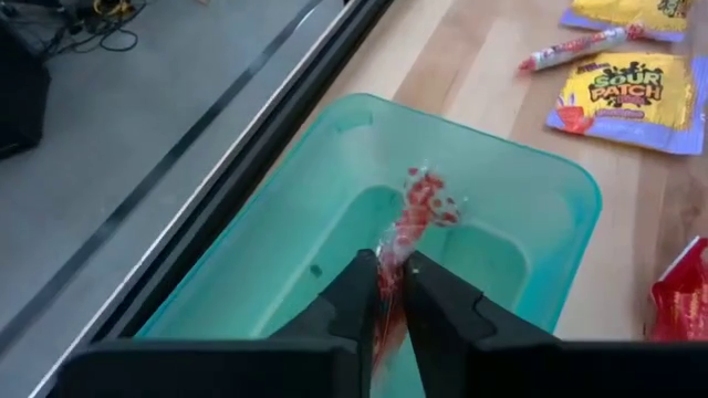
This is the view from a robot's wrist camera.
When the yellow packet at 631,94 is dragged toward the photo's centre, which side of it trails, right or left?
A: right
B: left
A

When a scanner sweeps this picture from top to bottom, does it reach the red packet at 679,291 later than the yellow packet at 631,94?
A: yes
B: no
A

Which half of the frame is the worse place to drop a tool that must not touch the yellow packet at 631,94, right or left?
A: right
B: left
A

